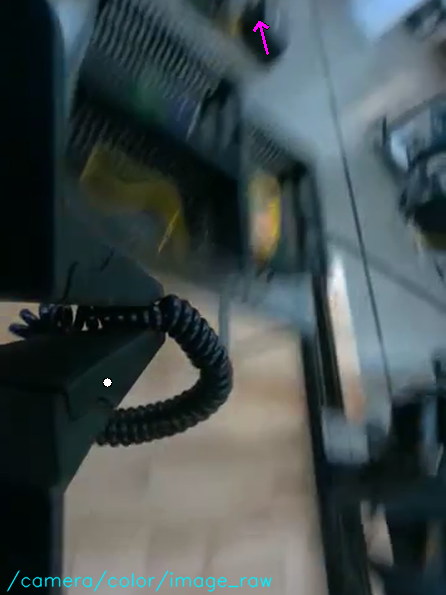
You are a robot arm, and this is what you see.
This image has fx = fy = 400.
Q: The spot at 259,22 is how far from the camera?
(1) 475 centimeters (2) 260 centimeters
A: (2) 260 centimeters
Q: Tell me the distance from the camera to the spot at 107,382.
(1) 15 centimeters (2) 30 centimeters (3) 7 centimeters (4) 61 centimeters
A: (3) 7 centimeters
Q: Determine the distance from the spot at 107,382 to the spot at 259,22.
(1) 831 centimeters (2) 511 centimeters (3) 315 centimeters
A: (3) 315 centimeters
